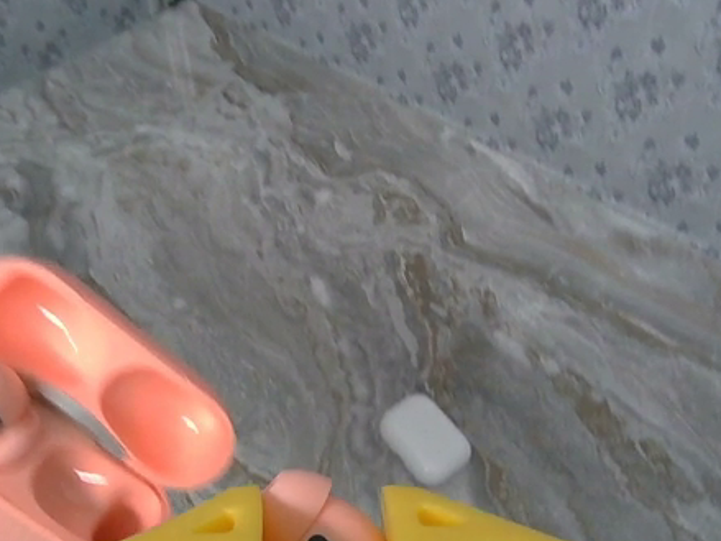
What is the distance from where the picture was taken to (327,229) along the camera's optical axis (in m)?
0.57

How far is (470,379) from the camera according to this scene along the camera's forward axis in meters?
0.48

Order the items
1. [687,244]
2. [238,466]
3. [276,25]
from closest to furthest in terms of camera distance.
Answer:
1. [238,466]
2. [687,244]
3. [276,25]

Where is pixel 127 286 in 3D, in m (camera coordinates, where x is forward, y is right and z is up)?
(0.512, -0.190, -0.013)

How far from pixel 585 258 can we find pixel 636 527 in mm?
230

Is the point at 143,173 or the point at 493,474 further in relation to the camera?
the point at 143,173

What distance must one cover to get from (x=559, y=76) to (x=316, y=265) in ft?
0.92

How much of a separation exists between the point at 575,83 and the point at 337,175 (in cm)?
22.9

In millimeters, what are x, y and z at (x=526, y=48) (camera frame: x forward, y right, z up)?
(594, 150, 202)

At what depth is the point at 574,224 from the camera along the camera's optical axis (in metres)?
0.59

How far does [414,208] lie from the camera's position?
1.951 ft

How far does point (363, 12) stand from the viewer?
0.68 m

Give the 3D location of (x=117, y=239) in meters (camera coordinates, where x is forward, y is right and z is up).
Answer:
(0.544, -0.211, 0.027)

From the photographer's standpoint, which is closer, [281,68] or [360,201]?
[360,201]

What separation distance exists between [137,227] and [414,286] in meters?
0.25

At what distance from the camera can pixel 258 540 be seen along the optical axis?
0.07 meters

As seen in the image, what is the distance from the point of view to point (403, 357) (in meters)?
0.49

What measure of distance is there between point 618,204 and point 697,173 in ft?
0.24

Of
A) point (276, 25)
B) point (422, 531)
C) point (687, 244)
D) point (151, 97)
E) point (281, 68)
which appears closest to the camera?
point (422, 531)

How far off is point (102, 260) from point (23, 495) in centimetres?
45.5

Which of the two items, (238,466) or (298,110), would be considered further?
(298,110)

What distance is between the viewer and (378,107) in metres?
0.69

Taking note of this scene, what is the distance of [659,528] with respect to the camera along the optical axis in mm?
420
